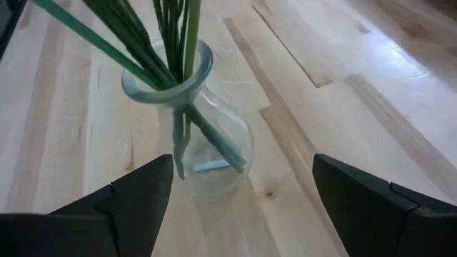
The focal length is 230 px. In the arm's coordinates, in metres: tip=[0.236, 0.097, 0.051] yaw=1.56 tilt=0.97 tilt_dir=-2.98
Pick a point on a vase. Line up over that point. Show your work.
Vase: pixel (211, 175)
Spot straight below the gripper: (264, 204)
Error right in the image ≈ -0.039 m
Error up in the image ≈ 0.025 m
Image right, in the arm's axes = (cos(yaw), sin(yaw)) = (cos(1.56), sin(1.56)) = (0.011, 1.000)
Image up, in the arm's axes = (-sin(yaw), cos(yaw)) = (-1.000, 0.011)
Move = error right × image right + error up × image up = -0.039 × (0.011, 1.000) + 0.025 × (-1.000, 0.011) = (-0.025, -0.039) m
Target = tip + move = (0.236, 0.097) + (-0.025, -0.039) = (0.211, 0.058) m
Distance to move = √((-0.025)² + (-0.039)²) = 0.046 m
Already lined up (within 0.02 m)? 0.046 ≥ 0.02, so no
